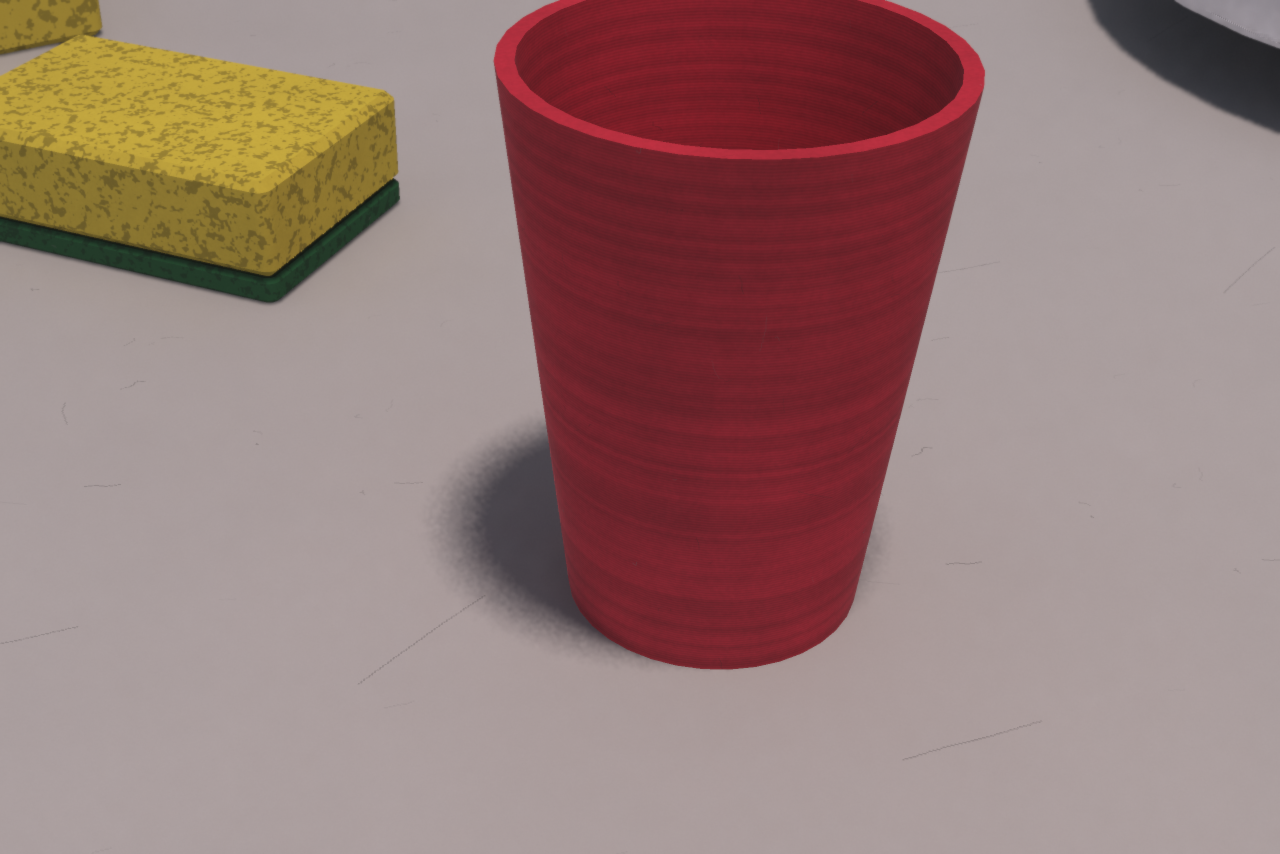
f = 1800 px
### Is the cup at (728, 295) out past 53cm from the camera?
A. No
B. Yes
A. No

### Say whether the sponge at (190, 164) is located less than 61cm from the camera that shot this.
A. No
B. Yes
B. Yes

### Quick sanity check: pixel (505, 439) more than 49cm out from the camera?
A. Yes
B. No
B. No

### Camera-to-pixel (1090, 775) range?
A. 12.8cm
B. 125.9cm
C. 58.7cm
D. 27.4cm
D. 27.4cm

### Depth estimate for pixel (887, 89), please.
A. 28.5cm
B. 45.7cm
A. 28.5cm

### In this picture, how far from the camera is pixel (586, 115)?
A. 6.2cm
B. 28.9cm
C. 13.4cm
B. 28.9cm

